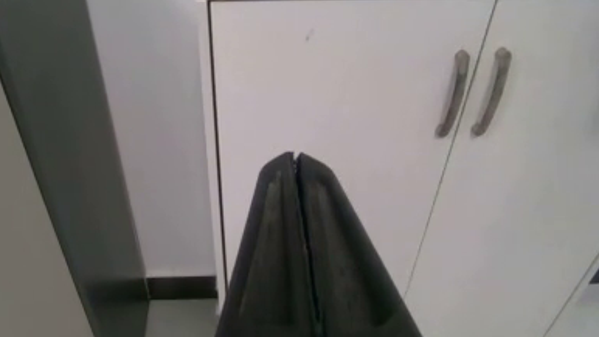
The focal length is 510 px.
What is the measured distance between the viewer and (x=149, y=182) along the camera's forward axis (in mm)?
832

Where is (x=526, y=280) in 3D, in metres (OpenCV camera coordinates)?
(0.284, 0.141, 0.656)

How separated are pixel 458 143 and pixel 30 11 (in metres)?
0.433

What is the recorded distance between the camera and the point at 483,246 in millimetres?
610

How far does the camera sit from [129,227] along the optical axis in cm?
84.0

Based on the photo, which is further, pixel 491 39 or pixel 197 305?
pixel 197 305

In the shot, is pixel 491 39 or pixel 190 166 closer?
pixel 491 39

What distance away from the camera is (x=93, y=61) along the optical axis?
0.664 meters

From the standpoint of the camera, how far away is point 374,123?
0.490m

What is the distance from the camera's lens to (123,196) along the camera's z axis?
0.807m

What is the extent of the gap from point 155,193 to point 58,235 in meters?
0.308

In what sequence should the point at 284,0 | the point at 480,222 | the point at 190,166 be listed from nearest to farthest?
the point at 284,0 → the point at 480,222 → the point at 190,166

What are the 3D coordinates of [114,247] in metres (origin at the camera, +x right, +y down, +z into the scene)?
(-0.284, 0.121, 0.749)

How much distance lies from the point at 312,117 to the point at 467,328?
0.423m

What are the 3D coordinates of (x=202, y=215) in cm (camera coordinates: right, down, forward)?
(-17.4, 8.3, 88.9)

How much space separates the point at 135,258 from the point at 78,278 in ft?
0.963

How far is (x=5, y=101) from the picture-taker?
43.9 cm

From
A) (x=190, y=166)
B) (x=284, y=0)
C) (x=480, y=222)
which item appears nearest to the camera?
(x=284, y=0)

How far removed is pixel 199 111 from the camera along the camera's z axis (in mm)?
758

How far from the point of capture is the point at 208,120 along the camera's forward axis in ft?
1.520

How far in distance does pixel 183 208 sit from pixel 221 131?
1.436ft

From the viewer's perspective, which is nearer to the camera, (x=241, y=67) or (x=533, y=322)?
(x=241, y=67)

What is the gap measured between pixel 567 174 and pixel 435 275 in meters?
0.189
